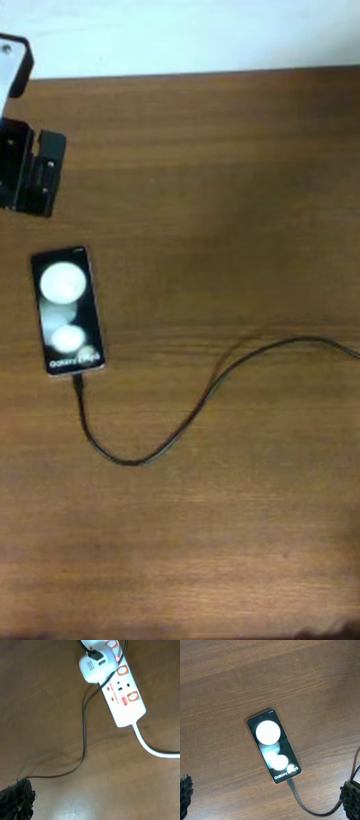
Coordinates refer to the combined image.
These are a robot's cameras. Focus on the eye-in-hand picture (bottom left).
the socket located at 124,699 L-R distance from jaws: 2.5 centimeters to the right
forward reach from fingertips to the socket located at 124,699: 24.5 centimeters
